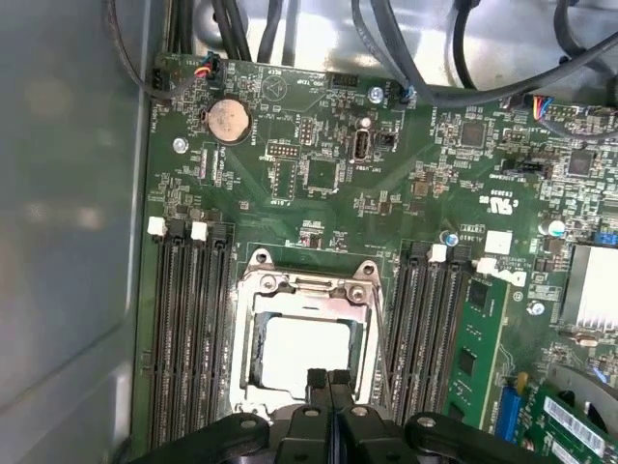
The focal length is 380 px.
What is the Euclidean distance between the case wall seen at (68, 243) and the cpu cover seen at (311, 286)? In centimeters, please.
10.8 centimeters.

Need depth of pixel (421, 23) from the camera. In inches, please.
7.8 inches.

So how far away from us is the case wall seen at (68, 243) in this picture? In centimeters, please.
13.9 centimeters.

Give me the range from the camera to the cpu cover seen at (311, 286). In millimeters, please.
195 millimeters.

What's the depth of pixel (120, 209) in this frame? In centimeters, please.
17.7 centimeters.

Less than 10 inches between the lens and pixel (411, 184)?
Yes.

